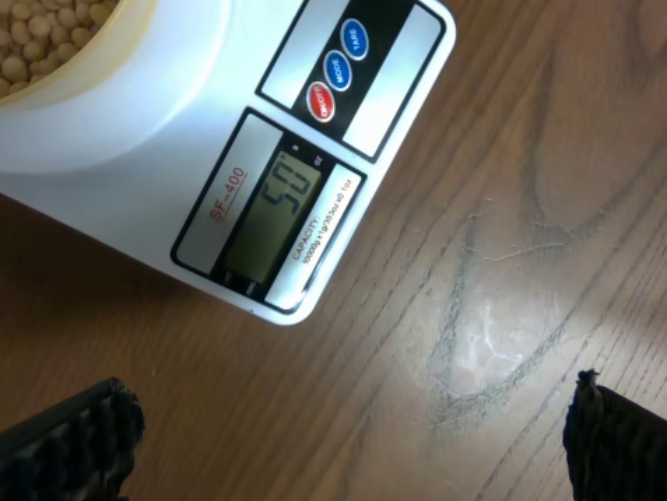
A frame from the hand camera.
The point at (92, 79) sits 14.6 centimetres from the camera.
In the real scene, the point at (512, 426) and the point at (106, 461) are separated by 19.3 centimetres, point to point.
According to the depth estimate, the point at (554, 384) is 22.2 centimetres from the camera.
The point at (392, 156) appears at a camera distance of 19.2 centimetres.
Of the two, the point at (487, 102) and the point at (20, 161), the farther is the point at (487, 102).
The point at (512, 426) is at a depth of 22.1 centimetres.
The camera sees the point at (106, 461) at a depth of 9.0 centimetres.
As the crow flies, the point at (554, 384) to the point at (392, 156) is 14.1 centimetres.
